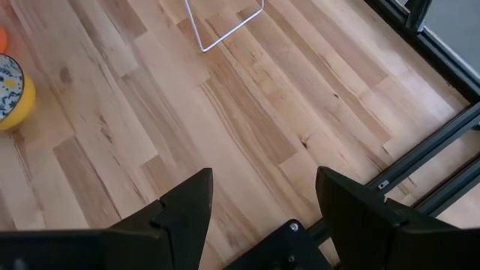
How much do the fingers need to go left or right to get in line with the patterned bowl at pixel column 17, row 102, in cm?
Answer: left by 31.5 cm
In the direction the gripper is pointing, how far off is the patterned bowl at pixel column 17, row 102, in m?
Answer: 0.221 m
